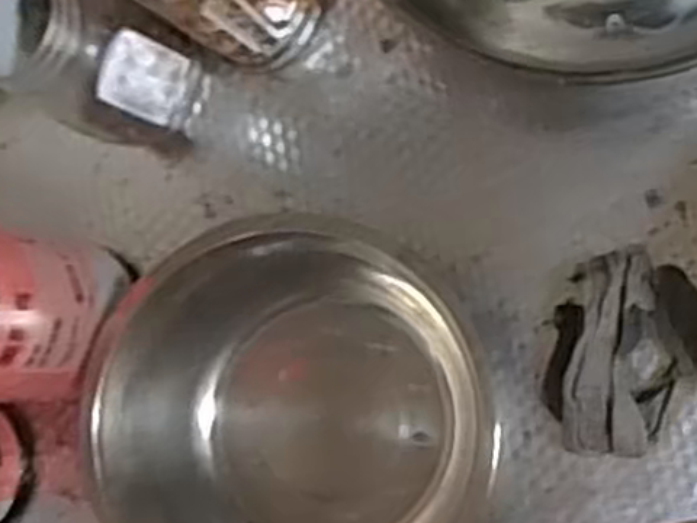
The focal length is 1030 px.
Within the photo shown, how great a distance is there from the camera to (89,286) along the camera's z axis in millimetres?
633

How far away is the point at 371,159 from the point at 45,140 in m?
0.223

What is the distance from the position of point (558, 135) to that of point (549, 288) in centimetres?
9.1

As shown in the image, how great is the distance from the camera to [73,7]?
0.597m

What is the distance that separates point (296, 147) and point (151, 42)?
0.319 ft

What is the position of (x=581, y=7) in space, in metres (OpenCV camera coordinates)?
(0.144, -0.155, 0.624)

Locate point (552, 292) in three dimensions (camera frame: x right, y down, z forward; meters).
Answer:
(0.120, 0.018, 0.593)

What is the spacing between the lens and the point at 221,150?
27.07 inches

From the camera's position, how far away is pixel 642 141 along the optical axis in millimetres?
584

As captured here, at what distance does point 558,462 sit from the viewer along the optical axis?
0.577 metres

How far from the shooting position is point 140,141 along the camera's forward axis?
0.684 meters

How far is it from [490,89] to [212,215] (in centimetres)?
18.6

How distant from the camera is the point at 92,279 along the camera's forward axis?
2.100ft

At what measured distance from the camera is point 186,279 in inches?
24.12

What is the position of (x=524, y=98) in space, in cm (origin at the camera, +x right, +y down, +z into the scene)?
(10.7, -9.7, 61.3)

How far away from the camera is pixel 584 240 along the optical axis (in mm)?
590
